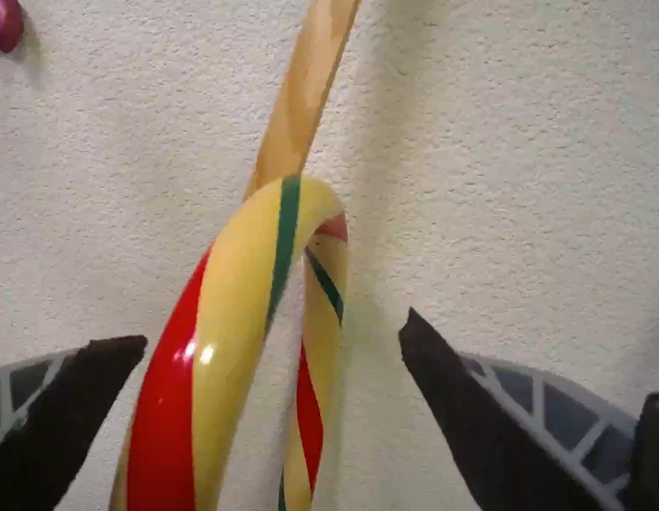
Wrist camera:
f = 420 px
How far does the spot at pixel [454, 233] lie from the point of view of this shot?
0.250 m.

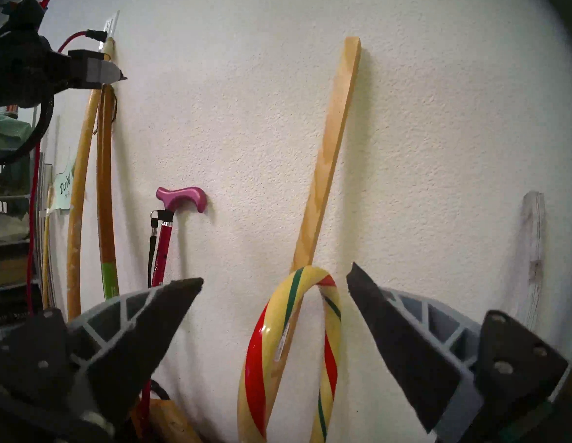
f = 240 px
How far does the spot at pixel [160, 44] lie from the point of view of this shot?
0.420 m.

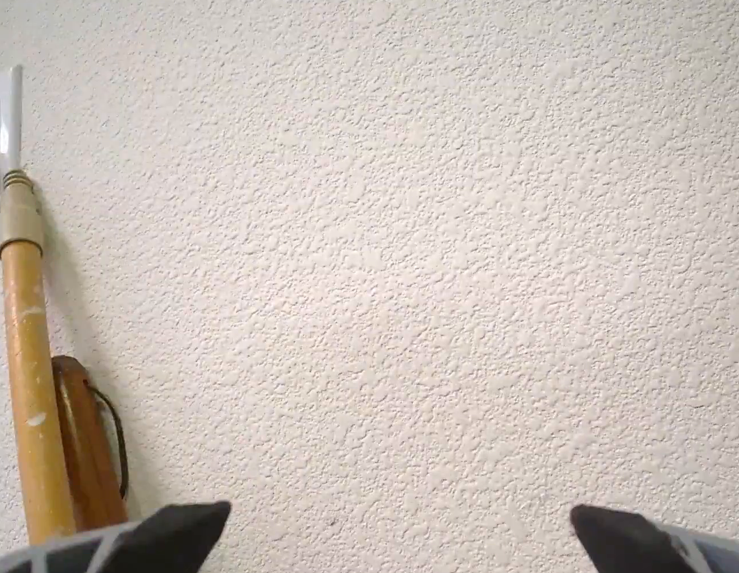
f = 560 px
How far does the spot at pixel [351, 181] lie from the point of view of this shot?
0.306 m.

